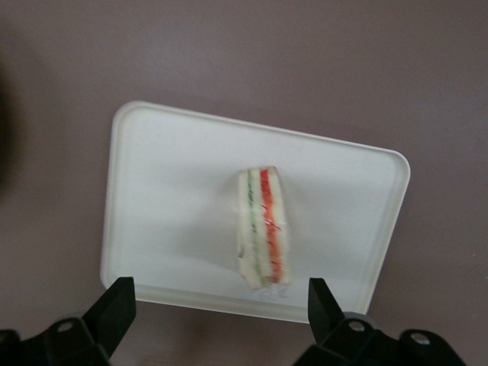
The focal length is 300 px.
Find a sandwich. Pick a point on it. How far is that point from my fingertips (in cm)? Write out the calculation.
Where the fingertips would meet: at (224, 281), depth ≈ 16.3 cm
Sandwich: at (261, 227), depth ≈ 32.6 cm
Forward = object depth - fingertip depth = 32.6 - 16.3 = 16.3 cm
Right of the fingertips ≈ 3.0 cm
Down from the fingertips ≈ -0.8 cm
Straight-line distance = sqrt(forward^2 + right^2 + down^2) = sqrt(16.3^2 + 3.0^2 + (-0.8)^2) = 16.6 cm
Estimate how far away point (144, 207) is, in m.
0.39
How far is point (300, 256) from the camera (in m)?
0.41
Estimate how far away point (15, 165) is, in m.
0.37
